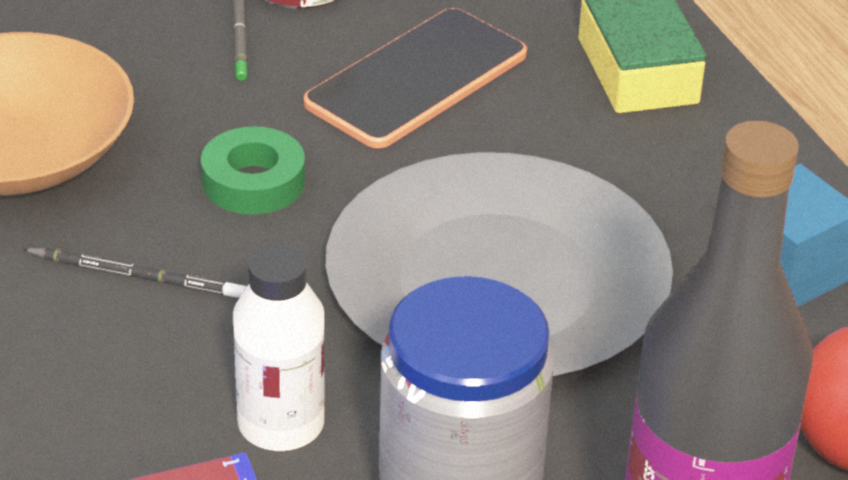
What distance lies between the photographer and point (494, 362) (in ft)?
3.302

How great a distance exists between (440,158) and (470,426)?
33.8 centimetres

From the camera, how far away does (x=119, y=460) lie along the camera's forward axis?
1136 mm

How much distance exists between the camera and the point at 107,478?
112.6cm

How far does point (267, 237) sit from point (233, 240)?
0.021m

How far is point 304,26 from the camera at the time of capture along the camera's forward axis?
1455 millimetres

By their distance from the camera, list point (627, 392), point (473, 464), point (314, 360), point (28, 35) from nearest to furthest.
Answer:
point (473, 464) < point (314, 360) < point (627, 392) < point (28, 35)

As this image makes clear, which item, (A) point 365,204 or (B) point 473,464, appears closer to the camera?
(B) point 473,464

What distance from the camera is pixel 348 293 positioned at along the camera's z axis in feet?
4.002

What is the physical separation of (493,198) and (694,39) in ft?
0.623

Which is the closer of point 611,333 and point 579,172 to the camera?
point 611,333

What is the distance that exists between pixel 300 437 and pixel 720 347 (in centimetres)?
31.0

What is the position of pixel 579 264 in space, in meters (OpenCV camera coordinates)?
(0.093, 0.015, 1.264)

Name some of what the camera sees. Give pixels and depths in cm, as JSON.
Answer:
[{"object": "jar", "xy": [465, 384], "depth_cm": 99.7}, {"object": "plate", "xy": [508, 239], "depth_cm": 128.0}]

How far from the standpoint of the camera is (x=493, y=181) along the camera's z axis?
1.310 m

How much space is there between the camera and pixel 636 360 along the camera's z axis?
3.960 feet

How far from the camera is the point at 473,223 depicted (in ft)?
4.234

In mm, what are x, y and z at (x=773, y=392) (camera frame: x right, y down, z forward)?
(153, 67, 918)
